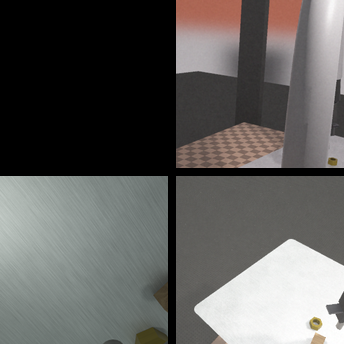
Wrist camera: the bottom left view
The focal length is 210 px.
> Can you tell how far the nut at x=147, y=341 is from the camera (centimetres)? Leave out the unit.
16.6
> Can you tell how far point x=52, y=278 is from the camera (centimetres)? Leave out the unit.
15.9
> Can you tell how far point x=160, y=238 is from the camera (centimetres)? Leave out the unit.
15.4
